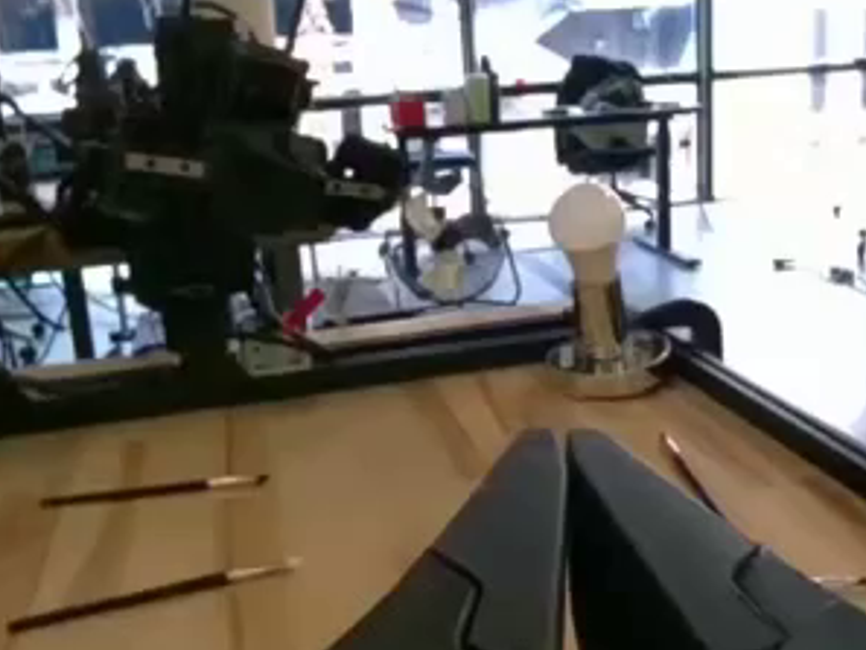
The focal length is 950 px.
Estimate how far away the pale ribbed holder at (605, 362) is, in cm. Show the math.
True size ≈ 15.2 cm
Edge pixels: (609, 193), (609, 397)
Size in pixels = 397 - 193 = 204 px
Depth = focal length × true size / size in pixels = 950 × 15.2 / 204 = 70.8 cm
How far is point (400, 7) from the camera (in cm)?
460.2
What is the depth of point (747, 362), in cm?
325.0
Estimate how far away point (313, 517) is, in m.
0.557
